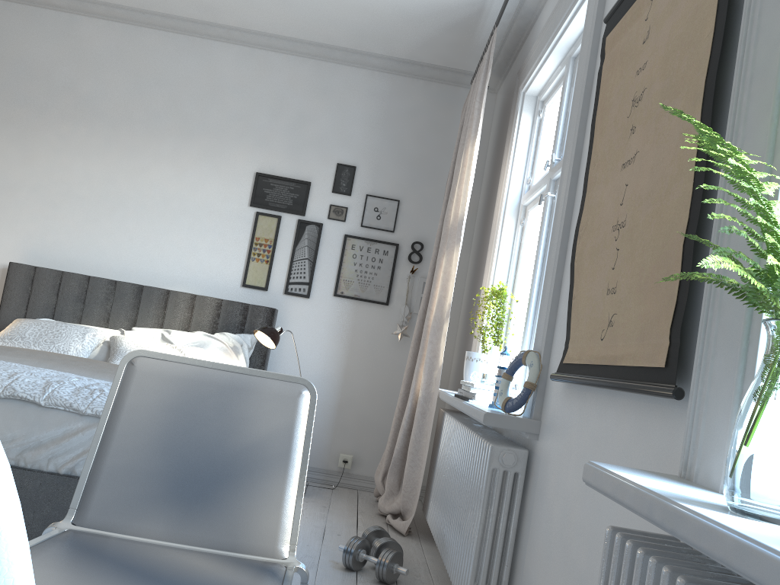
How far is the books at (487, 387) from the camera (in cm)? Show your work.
Edges: (460, 384), (517, 385)
True span ≈ 23.2 cm
Span in pixels = √((517 − 460)² + (385 − 384)²) = 57 px
Focal length ≈ 680 px
Distance from the camera = focal length × true span / span in pixels = 680 × 23.2 / 57 = 276.8 cm
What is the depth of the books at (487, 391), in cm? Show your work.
Edges: (461, 385), (522, 389)
True span ≈ 25.1 cm
Span in pixels = √((522 − 461)² + (389 − 385)²) = 61 px
Distance from the camera = focal length × true span / span in pixels = 680 × 25.1 / 61 = 279.8 cm
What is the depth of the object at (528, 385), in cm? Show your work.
Edges: (527, 350), (510, 413)
True span ≈ 22.2 cm
Span in pixels = √((527 − 510)² + (413 − 350)²) = 65 px
Distance from the camera = focal length × true span / span in pixels = 680 × 22.2 / 65 = 232.2 cm
